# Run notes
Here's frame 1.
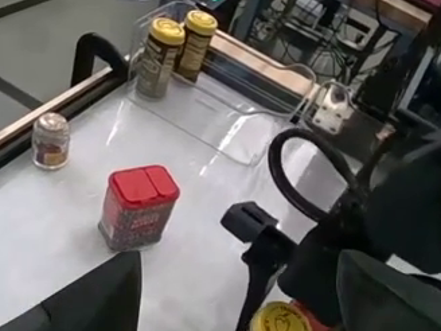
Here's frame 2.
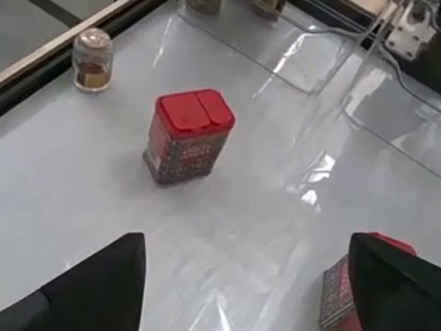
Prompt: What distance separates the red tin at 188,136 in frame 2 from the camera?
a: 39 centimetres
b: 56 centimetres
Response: a

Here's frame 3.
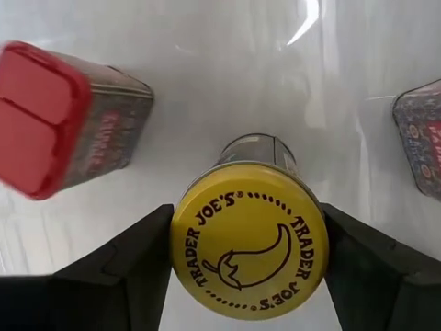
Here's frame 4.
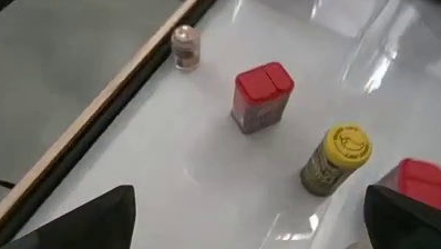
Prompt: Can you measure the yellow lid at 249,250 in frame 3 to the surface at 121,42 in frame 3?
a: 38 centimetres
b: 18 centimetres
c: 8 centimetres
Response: b

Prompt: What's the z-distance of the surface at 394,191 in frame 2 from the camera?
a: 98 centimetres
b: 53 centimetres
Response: b

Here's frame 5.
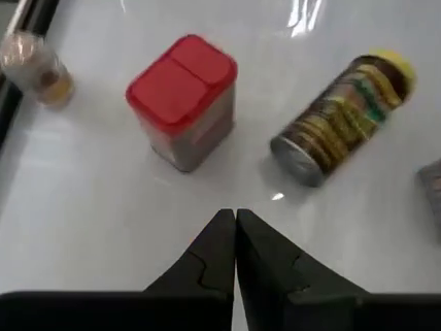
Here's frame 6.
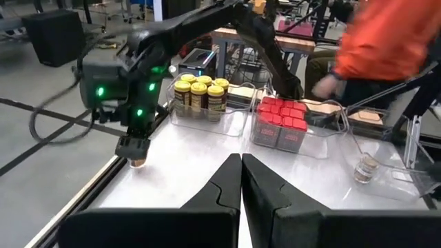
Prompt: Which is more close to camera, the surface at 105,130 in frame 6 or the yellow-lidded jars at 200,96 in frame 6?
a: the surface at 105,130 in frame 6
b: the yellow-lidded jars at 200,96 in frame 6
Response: b

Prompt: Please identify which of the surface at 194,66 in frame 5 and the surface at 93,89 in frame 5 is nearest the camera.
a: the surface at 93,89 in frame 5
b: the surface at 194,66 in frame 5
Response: b

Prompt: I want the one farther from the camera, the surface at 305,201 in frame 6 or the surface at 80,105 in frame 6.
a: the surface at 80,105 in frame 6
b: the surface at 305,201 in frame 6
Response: a

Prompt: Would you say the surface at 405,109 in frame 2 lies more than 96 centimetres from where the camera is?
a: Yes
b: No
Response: b

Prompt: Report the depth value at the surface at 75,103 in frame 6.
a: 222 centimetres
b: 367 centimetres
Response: a

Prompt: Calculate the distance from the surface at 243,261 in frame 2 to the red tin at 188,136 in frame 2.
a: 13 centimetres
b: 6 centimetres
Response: a

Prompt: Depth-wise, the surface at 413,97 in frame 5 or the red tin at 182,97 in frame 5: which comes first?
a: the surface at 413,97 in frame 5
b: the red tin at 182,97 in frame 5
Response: b

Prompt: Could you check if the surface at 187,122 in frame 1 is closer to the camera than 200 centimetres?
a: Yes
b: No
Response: a

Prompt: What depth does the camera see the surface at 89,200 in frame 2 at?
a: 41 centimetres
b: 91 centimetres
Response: a

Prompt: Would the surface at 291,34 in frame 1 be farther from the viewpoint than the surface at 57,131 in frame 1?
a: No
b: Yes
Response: b

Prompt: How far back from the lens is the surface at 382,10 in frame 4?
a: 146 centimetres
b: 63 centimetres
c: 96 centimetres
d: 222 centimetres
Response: b

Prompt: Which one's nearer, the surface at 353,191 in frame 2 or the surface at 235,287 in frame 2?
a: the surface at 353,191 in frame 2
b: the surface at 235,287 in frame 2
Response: b

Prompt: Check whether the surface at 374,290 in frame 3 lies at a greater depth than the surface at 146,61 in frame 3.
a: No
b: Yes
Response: a

